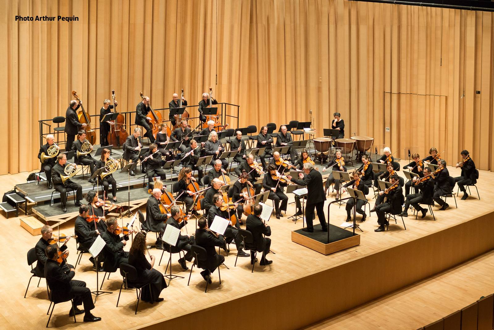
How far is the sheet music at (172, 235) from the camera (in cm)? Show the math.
Edge pixels: (174, 226), (167, 243)
Physical span ≈ 23.2 cm
Span in pixels = √((174 - 167)² + (243 - 226)²) = 18 px
Focal length ≈ 550 px
Depth = focal length · physical span / span in pixels = 550 · 23.2 / 18 = 708.9 cm
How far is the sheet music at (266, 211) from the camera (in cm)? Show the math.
Edge pixels: (265, 203), (265, 221)
Physical span ≈ 25.2 cm
Span in pixels = 221 - 203 = 18 px
Depth = focal length · physical span / span in pixels = 550 · 25.2 / 18 = 770.0 cm
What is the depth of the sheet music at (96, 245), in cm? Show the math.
Edge pixels: (103, 239), (91, 256)
Physical span ≈ 24.1 cm
Span in pixels = √((103 - 91)² + (256 - 239)²) = 21 px
Depth = focal length · physical span / span in pixels = 550 · 24.1 / 21 = 631.2 cm
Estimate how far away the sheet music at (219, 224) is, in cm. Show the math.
Edge pixels: (223, 218), (216, 233)
Physical span ≈ 21.4 cm
Span in pixels = √((223 - 216)² + (233 - 218)²) = 17 px
Depth = focal length · physical span / span in pixels = 550 · 21.4 / 17 = 692.4 cm
